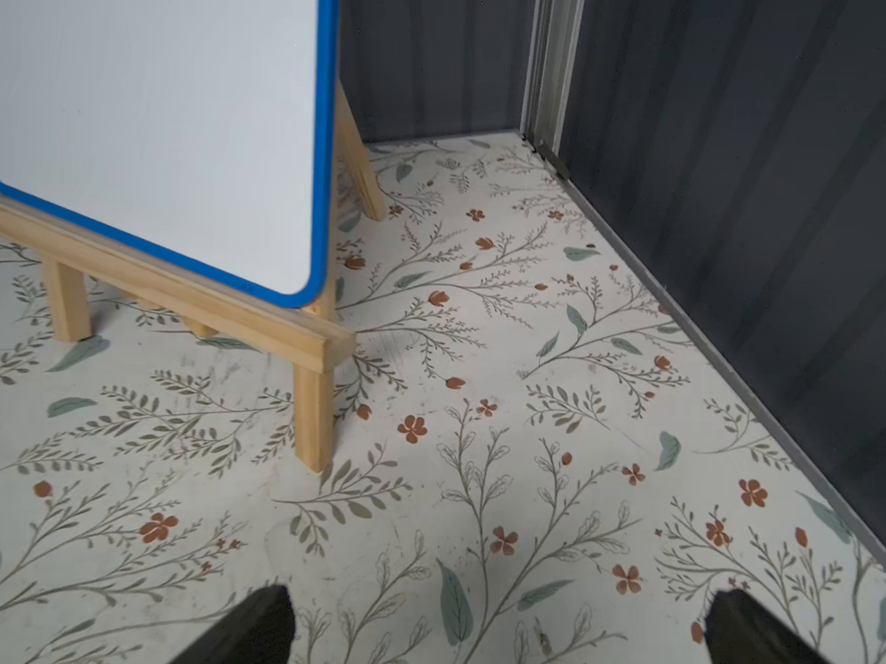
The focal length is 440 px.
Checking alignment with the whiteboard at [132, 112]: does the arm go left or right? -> Pretty sure it's left.
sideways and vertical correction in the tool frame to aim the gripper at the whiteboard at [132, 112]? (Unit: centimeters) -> Move 15.8 cm left and 9.2 cm up.
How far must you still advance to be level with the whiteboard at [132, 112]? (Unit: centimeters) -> Approximately 14.5 cm.
